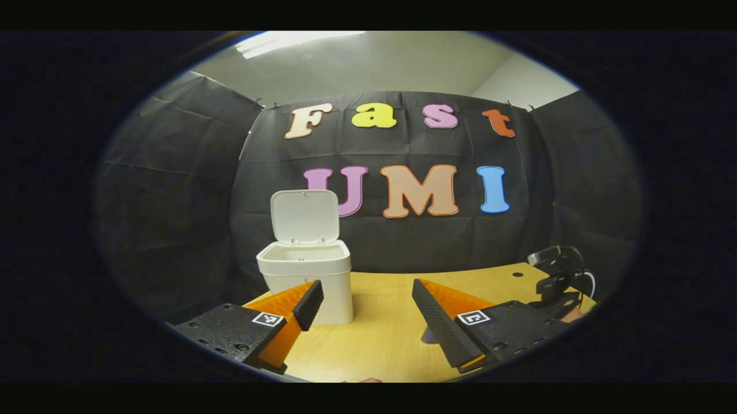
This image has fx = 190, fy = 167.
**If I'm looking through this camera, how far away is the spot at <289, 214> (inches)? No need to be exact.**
About 19 inches.

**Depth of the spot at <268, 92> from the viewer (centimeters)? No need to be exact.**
It's about 147 centimeters away.

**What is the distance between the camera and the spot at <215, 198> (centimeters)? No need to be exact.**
Roughly 69 centimeters from the viewpoint.

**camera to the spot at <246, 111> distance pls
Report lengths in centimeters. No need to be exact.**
The spot at <246, 111> sits about 80 centimeters away.

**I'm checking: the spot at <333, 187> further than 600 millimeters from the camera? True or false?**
True.

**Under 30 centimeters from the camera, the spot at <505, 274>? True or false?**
False.

